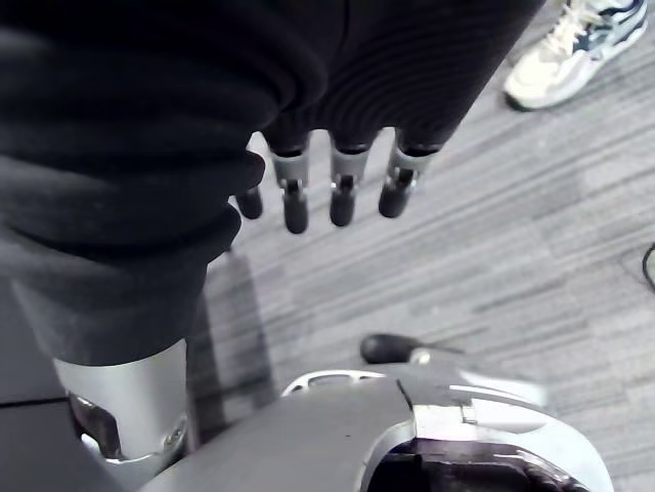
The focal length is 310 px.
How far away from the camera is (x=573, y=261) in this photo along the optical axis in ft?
1.531

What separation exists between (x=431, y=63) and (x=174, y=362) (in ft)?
0.315

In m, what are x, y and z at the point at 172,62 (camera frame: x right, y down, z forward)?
(-0.022, -0.028, 0.044)

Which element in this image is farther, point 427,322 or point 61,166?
point 427,322

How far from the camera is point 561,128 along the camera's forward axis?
49.6 centimetres

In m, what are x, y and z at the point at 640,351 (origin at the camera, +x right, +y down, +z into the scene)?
(0.449, 0.132, 0.420)

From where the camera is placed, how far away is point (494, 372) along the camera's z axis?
488 millimetres

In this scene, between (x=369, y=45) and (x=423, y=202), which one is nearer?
(x=369, y=45)

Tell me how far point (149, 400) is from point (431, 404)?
0.436ft

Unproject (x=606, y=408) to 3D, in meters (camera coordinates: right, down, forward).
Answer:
(0.406, 0.215, 0.426)

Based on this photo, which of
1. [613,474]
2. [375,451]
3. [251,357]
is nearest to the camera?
[375,451]

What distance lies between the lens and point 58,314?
2.40 inches

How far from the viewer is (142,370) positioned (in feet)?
0.246

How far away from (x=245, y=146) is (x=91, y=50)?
3.0 centimetres

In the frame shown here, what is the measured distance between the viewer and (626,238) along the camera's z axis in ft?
1.455

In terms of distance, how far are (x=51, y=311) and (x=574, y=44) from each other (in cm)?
66.5

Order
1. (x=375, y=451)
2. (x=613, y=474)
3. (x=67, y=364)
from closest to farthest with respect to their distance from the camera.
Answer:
(x=67, y=364), (x=375, y=451), (x=613, y=474)

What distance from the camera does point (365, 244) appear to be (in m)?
0.595

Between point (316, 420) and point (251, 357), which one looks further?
point (251, 357)

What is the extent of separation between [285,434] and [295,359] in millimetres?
512

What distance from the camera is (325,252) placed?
0.626 meters

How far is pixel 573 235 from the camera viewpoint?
0.471 meters

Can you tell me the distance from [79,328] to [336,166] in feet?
0.360
